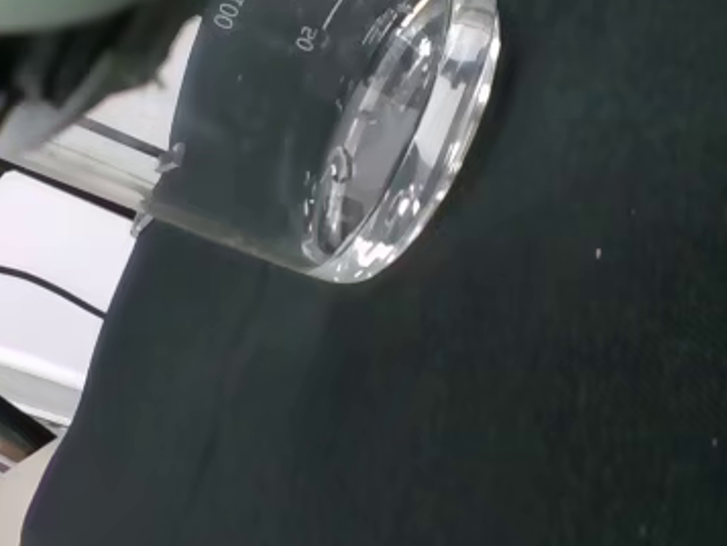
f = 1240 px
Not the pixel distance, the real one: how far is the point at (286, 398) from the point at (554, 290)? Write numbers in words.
ten centimetres
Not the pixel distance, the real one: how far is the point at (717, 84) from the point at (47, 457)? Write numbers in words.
forty-five centimetres
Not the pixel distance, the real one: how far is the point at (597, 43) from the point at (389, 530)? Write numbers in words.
seven centimetres
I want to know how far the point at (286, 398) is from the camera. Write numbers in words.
twenty-four centimetres
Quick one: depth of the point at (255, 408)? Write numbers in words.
twenty-six centimetres
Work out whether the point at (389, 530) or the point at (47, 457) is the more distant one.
the point at (47, 457)
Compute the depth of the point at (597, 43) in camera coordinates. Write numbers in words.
seventeen centimetres
